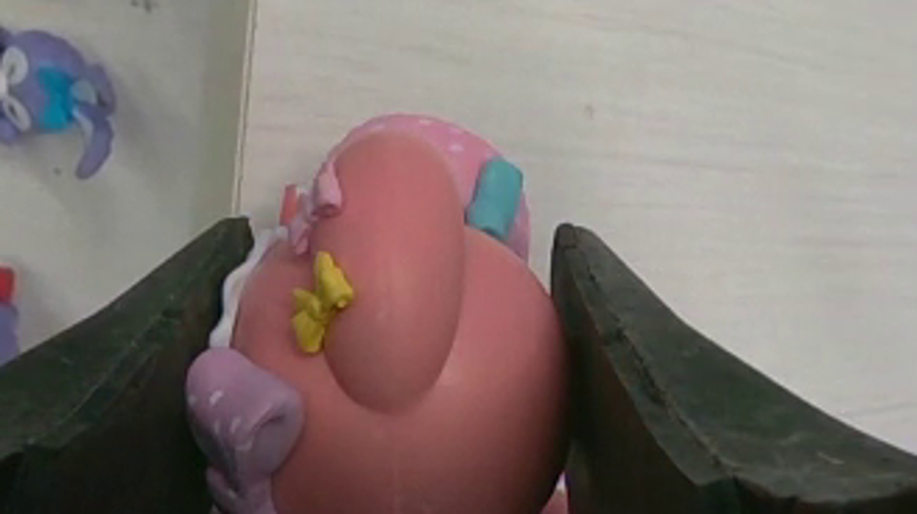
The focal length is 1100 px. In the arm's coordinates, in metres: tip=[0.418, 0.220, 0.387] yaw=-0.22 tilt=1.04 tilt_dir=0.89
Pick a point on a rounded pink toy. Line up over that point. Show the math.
Rounded pink toy: pixel (420, 395)
Going straight down, the gripper lands at: (400, 247)
Gap right in the image ≈ -0.020 m
Gap up in the image ≈ -0.011 m
Image right, in the arm's axes = (cos(yaw), sin(yaw)) = (cos(-0.22), sin(-0.22)) = (0.976, -0.218)
Image up, in the arm's axes = (-sin(yaw), cos(yaw)) = (0.218, 0.976)
Move = gap right × image right + gap up × image up = -0.020 × (0.976, -0.218) + (-0.011) × (0.218, 0.976) = (-0.022, -0.006) m
New position = tip + move = (0.418, 0.220) + (-0.022, -0.006) = (0.396, 0.214) m
Distance to move = √((-0.022)² + (-0.006)²) = 0.023 m
Lined up before the move (within 0.02 m)? 0.023 ≥ 0.02, so no
